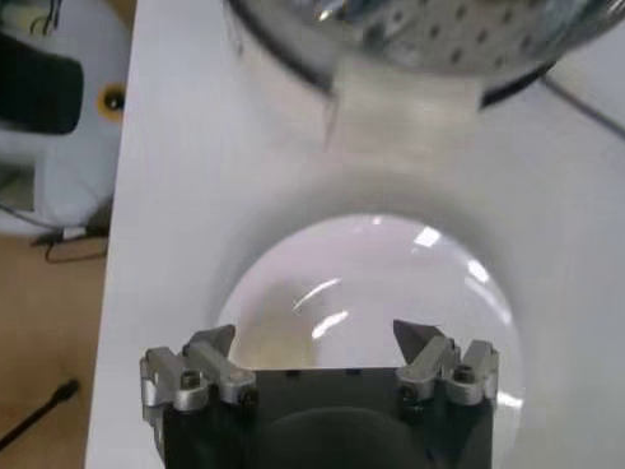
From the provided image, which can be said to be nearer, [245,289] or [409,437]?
[409,437]

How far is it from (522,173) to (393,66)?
0.961 ft

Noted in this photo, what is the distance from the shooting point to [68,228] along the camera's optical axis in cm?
93.3

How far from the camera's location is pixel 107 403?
1.308ft

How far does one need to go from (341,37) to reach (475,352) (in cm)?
16.8

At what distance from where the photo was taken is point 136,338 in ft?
1.332

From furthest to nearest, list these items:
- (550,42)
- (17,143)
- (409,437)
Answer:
(17,143)
(550,42)
(409,437)

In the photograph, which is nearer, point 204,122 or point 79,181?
point 204,122

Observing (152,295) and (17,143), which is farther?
(17,143)

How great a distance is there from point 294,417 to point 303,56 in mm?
213

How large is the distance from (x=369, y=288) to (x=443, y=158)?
160mm

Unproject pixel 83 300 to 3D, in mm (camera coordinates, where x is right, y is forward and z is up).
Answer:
(-621, 1115, -178)

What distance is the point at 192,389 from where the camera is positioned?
5.75 inches

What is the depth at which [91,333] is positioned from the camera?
1112mm

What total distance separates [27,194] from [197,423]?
1067mm

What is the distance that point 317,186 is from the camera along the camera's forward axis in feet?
1.424

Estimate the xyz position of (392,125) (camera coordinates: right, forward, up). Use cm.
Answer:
(4.5, 24.0, 6.2)

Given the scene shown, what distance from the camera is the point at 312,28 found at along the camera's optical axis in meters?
0.223

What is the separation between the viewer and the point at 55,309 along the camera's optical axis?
1106 millimetres

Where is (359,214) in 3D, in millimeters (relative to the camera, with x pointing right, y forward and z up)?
(48, 435, 20)

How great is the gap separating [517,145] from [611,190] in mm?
118

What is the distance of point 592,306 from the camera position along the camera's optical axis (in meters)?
0.455

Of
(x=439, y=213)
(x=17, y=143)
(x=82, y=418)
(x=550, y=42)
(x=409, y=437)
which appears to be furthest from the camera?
(x=82, y=418)
